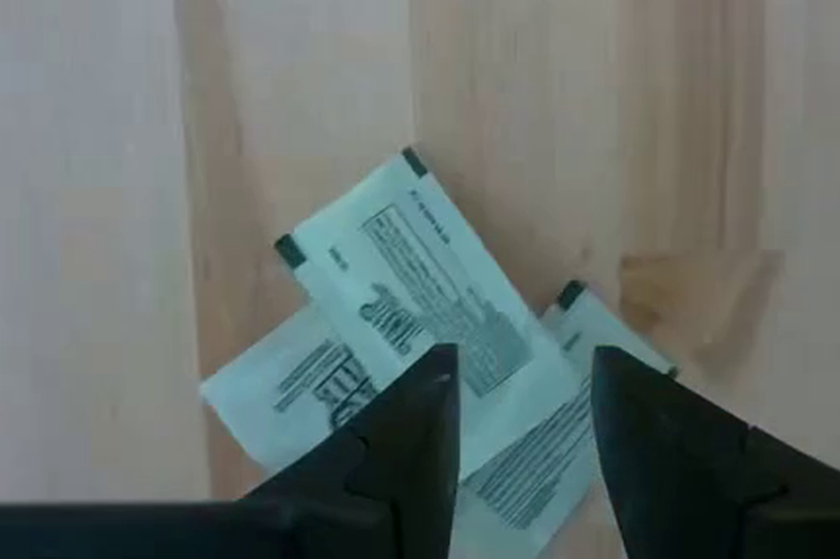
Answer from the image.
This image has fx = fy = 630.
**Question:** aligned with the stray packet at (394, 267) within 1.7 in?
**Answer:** Yes.

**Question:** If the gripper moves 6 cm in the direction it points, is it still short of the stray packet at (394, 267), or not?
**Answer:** No.

